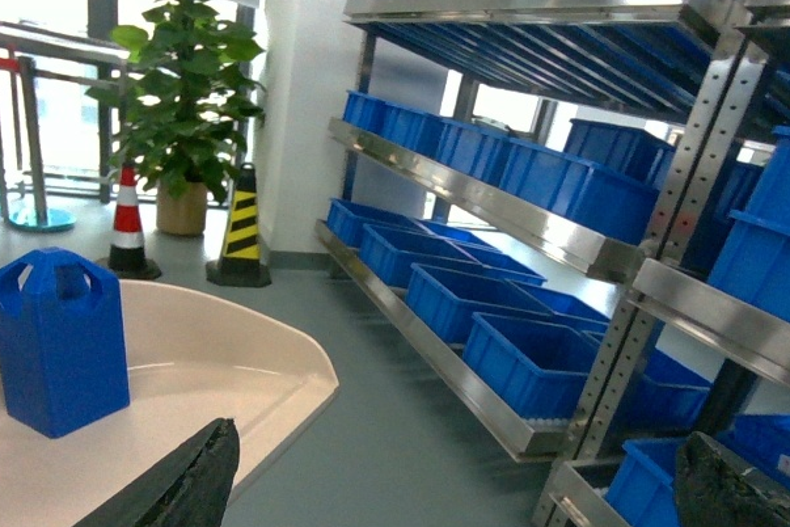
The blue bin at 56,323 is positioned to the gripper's left.
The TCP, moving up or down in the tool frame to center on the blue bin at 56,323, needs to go 0.069 m down.
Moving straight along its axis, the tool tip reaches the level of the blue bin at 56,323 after 0.139 m.
